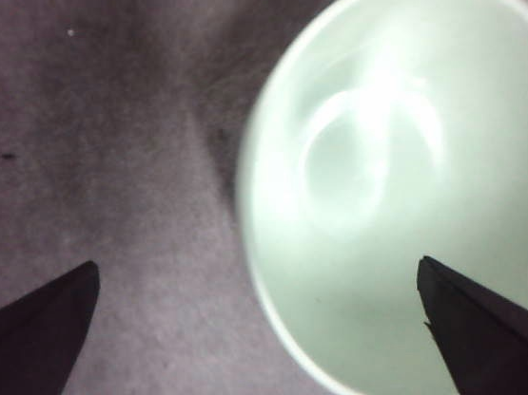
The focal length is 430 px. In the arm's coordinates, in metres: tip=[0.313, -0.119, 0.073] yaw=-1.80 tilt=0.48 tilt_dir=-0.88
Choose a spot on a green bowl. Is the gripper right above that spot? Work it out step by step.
Green bowl: at (406, 176)
Going straight down, the gripper lands at: (251, 263)
Gap right in the image ≈ 0.080 m
Gap up in the image ≈ 0.026 m
Image right, in the arm's axes = (cos(yaw), sin(yaw)) = (cos(-1.80), sin(-1.80)) = (-0.227, -0.974)
Image up, in the arm's axes = (-sin(yaw), cos(yaw)) = (0.974, -0.227)
Move = gap right × image right + gap up × image up = 0.080 × (-0.227, -0.974) + 0.026 × (0.974, -0.227) = (0.007, -0.084) m
New position = tip + move = (0.313, -0.119) + (0.007, -0.084) = (0.320, -0.203) m
Distance to move = √(0.007² + (-0.084)²) = 0.084 m
Lined up (within 0.02 m)? 0.084 ≥ 0.02, so no
